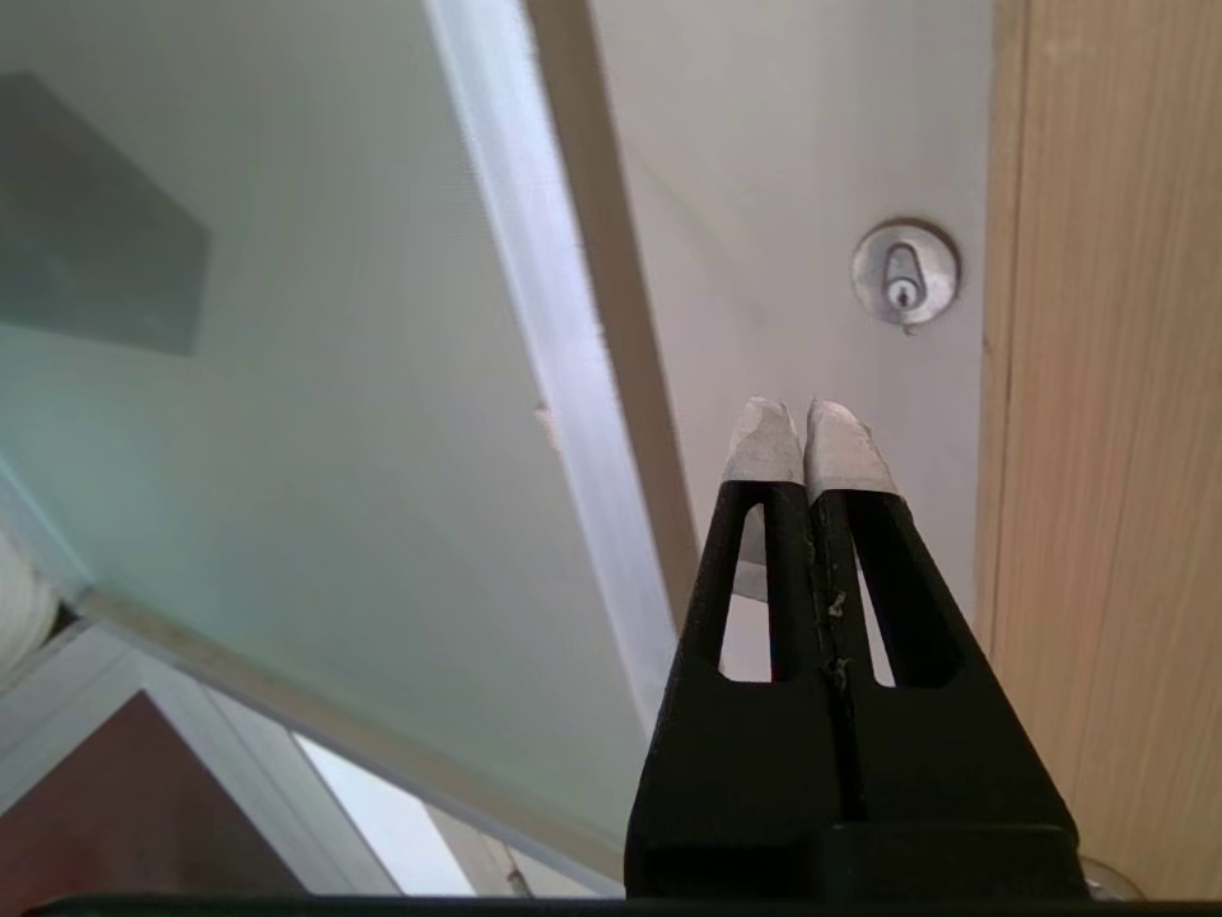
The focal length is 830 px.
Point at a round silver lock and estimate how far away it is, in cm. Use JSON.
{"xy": [904, 265], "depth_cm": 34.7}
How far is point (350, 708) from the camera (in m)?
0.497
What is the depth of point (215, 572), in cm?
48.4
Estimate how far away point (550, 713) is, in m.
0.381
